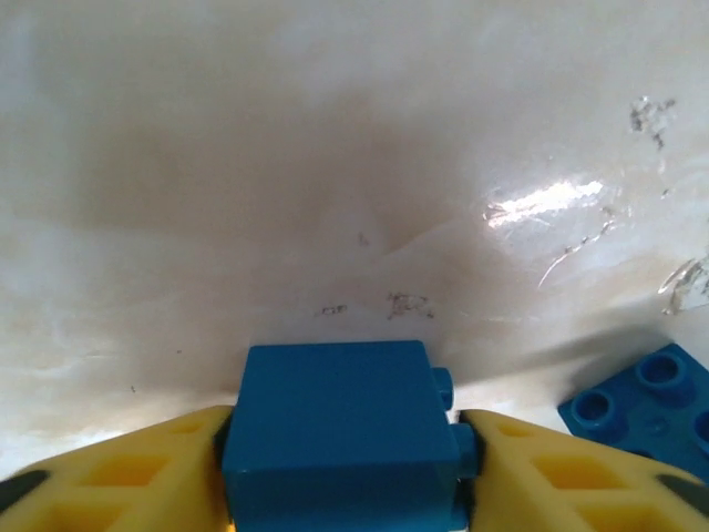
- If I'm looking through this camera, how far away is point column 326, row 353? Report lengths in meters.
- approx. 0.094 m
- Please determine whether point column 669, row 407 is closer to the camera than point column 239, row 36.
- no
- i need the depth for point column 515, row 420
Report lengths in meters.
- approx. 0.081 m
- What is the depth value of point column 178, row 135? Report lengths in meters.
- approx. 0.075 m
